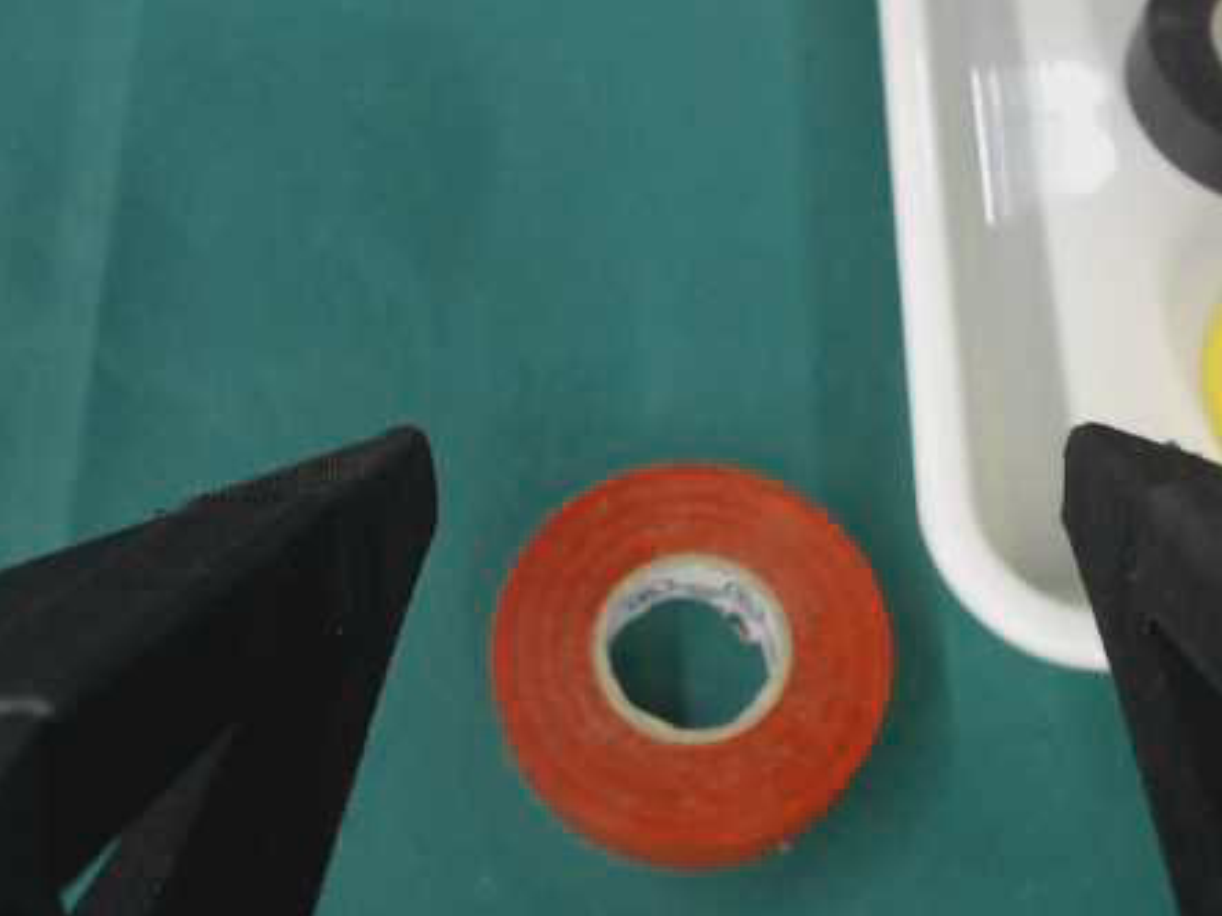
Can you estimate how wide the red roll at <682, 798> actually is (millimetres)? 72 mm
